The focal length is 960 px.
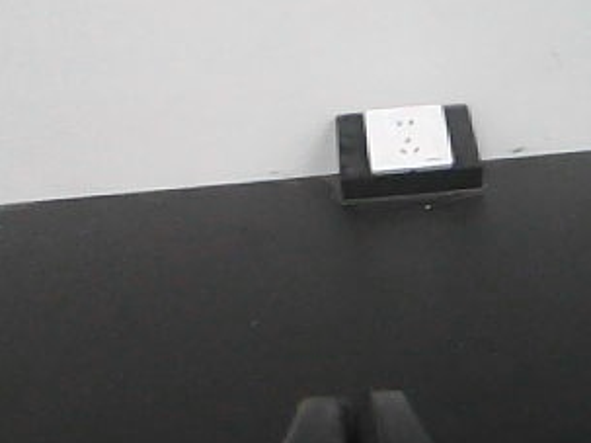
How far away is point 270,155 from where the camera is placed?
1.051m

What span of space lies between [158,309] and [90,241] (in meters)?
0.184

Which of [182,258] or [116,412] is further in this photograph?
[182,258]

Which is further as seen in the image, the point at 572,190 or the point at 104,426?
the point at 572,190

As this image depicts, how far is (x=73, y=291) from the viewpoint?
827 millimetres

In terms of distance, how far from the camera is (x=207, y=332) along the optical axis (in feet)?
2.402

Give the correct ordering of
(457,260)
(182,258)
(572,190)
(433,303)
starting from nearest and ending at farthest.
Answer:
(433,303) < (457,260) < (182,258) < (572,190)

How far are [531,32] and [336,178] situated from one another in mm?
258

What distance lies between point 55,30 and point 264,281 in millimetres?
376

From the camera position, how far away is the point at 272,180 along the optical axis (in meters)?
1.058

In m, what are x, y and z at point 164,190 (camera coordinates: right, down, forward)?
(-0.141, -0.034, 1.052)

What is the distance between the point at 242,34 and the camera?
3.275 ft

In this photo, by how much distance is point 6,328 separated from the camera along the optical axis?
30.40 inches

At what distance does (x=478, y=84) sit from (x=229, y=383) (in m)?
0.508

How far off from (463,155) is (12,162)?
0.479 meters

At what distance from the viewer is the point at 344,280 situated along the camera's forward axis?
0.796 metres

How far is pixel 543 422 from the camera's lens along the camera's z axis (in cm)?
57.7

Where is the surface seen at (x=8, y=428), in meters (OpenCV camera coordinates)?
(-0.184, 0.133, 0.633)

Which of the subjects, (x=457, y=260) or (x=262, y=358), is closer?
(x=262, y=358)

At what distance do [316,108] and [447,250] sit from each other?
272 mm

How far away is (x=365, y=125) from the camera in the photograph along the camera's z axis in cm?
100.9

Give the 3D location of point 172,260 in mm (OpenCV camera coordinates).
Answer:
(-110, 35, 867)

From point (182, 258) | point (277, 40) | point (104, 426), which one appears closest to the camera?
point (104, 426)
